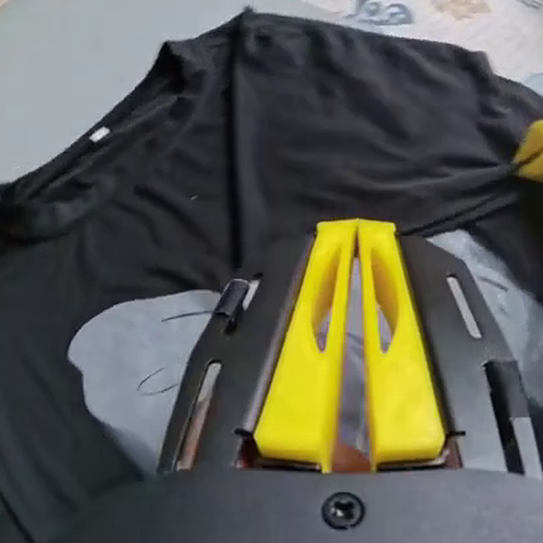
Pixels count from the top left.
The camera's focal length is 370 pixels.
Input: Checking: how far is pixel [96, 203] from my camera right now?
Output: Approximately 14.2 in.
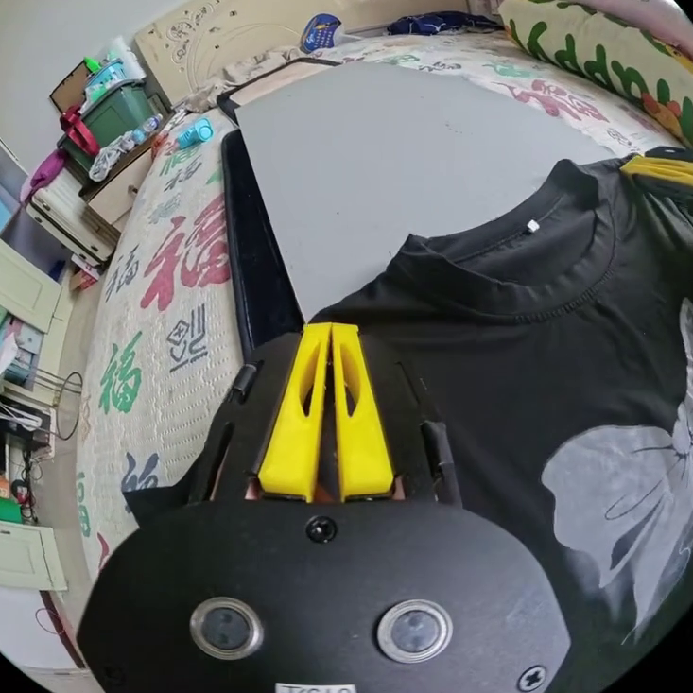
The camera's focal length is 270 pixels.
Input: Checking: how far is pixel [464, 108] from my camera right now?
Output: Approximately 14.1 in.
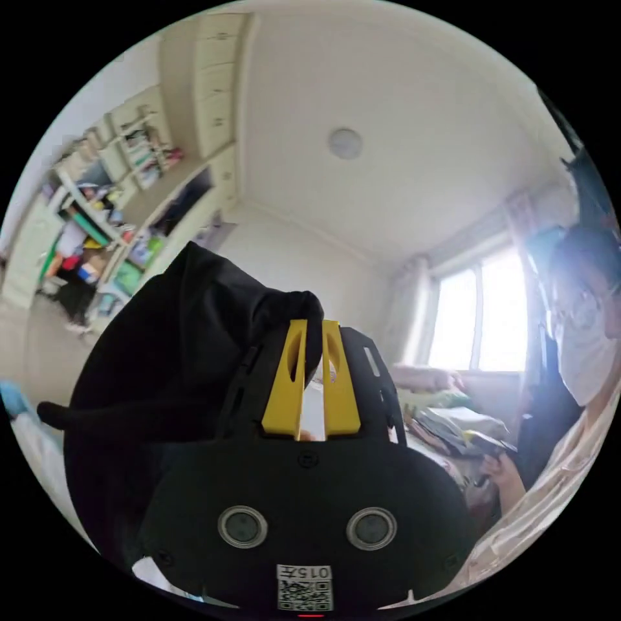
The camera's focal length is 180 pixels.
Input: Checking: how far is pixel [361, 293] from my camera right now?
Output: Approximately 159.7 in.
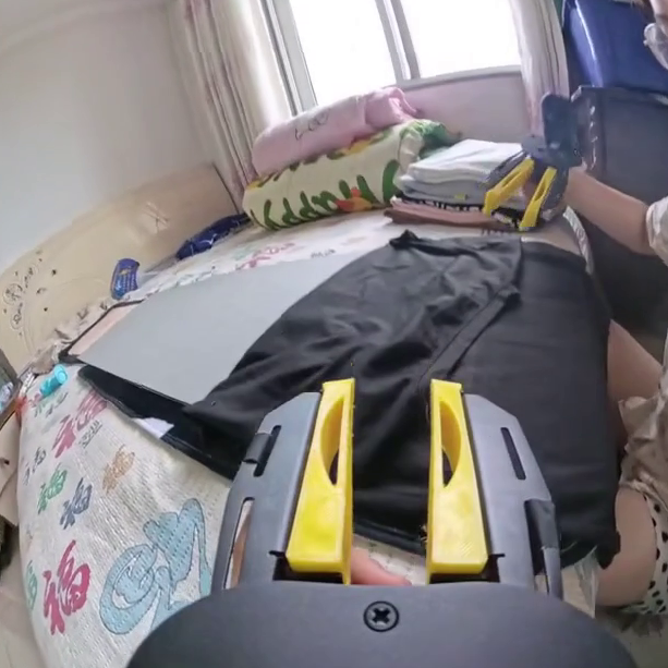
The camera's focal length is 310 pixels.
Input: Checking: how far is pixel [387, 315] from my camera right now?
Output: Approximately 19.5 in.
